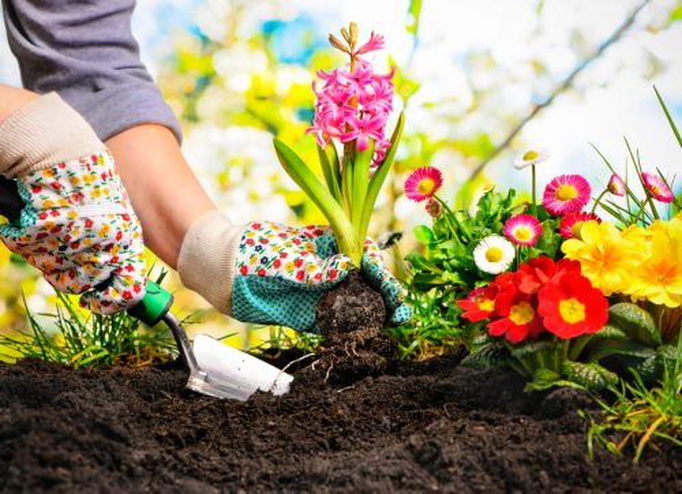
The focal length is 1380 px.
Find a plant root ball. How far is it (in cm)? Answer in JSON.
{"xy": [351, 307], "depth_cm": 117.5}
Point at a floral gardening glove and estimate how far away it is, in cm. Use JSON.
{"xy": [274, 272], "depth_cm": 121.5}
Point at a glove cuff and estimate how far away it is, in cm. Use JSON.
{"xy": [210, 258], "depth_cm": 124.1}
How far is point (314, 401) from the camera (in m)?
1.050
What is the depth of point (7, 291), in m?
1.573
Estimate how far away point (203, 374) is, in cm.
113.9
